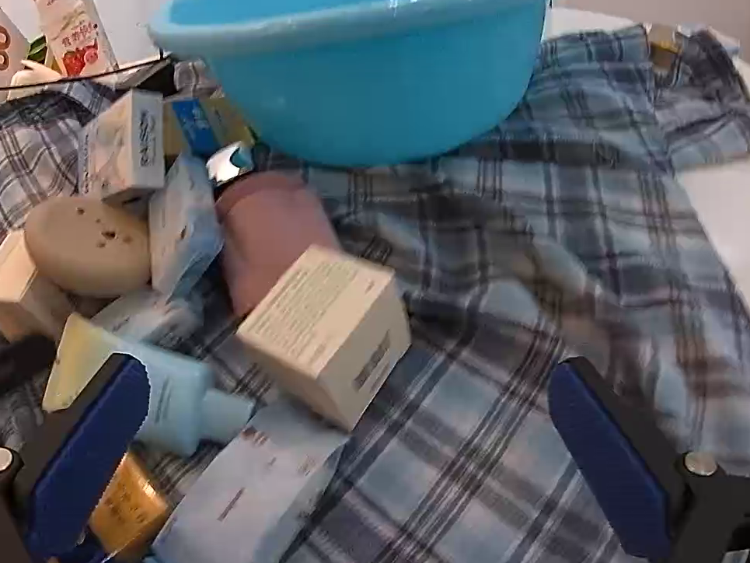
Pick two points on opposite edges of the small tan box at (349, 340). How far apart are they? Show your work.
Real size ≈ 6.0 cm
Endpoints: (274, 285), (391, 370)
Size in pixels = √((391 − 274)² + (370 − 285)²) = 145 px
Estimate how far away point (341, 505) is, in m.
0.164
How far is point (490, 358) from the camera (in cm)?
19.8
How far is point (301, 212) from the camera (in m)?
0.249
